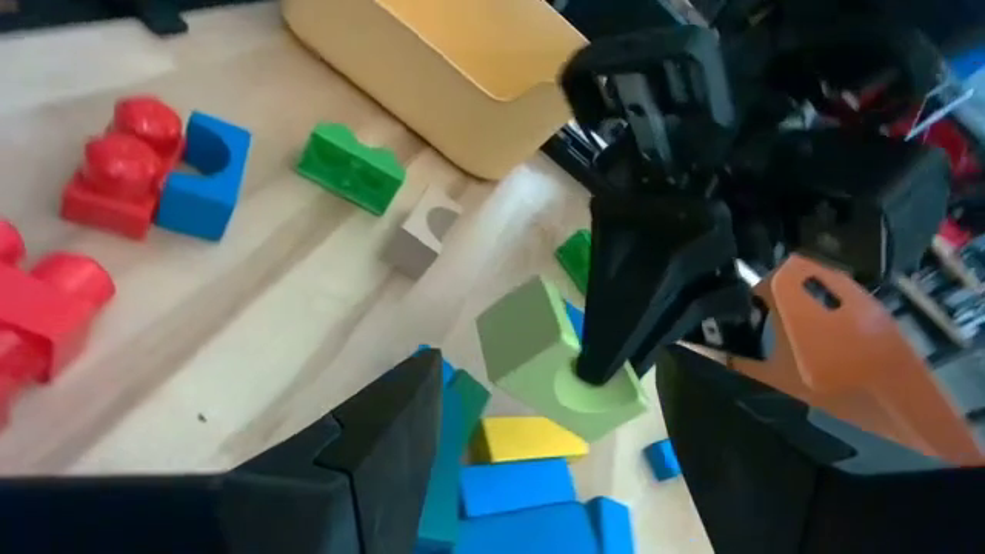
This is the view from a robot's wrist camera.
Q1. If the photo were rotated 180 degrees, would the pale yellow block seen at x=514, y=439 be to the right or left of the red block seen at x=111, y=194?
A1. left

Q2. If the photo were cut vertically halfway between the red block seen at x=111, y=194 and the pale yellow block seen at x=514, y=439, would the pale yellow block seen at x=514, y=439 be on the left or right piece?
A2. right

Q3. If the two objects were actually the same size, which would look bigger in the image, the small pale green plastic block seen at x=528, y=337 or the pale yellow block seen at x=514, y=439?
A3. the small pale green plastic block

